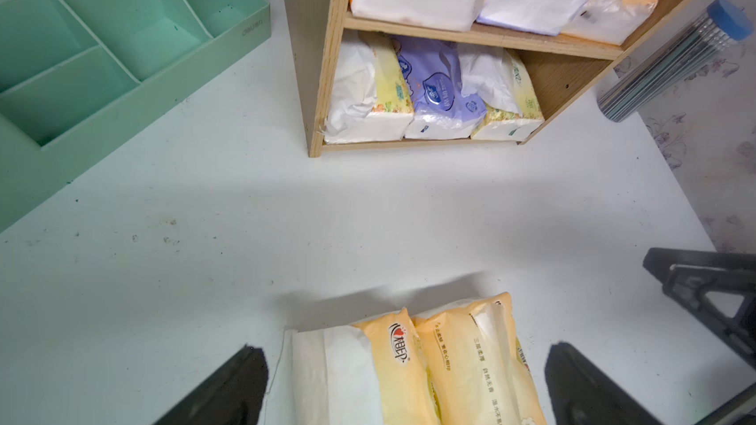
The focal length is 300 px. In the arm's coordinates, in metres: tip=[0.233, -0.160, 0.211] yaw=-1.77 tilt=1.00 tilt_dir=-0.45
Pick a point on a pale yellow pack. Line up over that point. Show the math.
Pale yellow pack: at (412, 421)
Going straight down, the gripper lands at: (336, 357)
Gap right in the picture ~ 0.059 m
Gap up in the picture ~ -0.039 m
Picture right, in the arm's axes = (cos(yaw), sin(yaw)) = (cos(-1.77), sin(-1.77)) = (-0.198, -0.980)
Picture up, in the arm's axes = (-sin(yaw), cos(yaw)) = (0.980, -0.198)
Move = gap right * picture right + gap up * picture up = 0.059 * (-0.198, -0.980) + (-0.039) * (0.980, -0.198) = (-0.050, -0.050) m
Goal = tip + move = (0.233, -0.160) + (-0.050, -0.050) = (0.183, -0.210) m
Length of the move = sqrt((-0.050)**2 + (-0.050)**2) = 0.071 m
Lined up before the move (within 0.02 m)? 0.071 >= 0.02, so no
